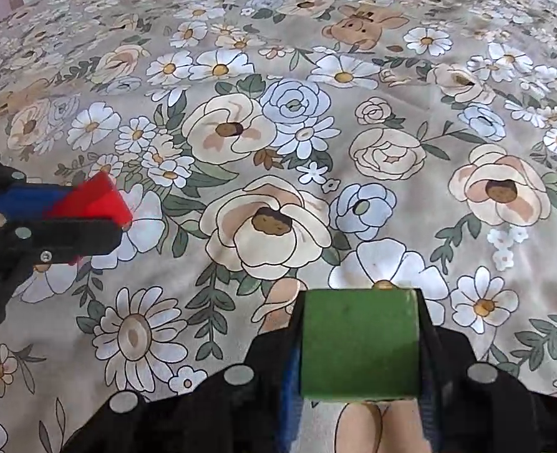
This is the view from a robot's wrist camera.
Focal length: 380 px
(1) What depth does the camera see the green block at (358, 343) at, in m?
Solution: 0.093 metres.
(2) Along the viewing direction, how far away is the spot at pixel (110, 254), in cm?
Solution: 27.9 centimetres.
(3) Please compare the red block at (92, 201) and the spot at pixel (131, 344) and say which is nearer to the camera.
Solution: The red block at (92, 201).
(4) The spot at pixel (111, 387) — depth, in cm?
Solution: 21.8 centimetres.
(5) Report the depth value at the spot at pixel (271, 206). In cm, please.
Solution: 29.7 centimetres.
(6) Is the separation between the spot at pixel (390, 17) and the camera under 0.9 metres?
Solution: Yes.
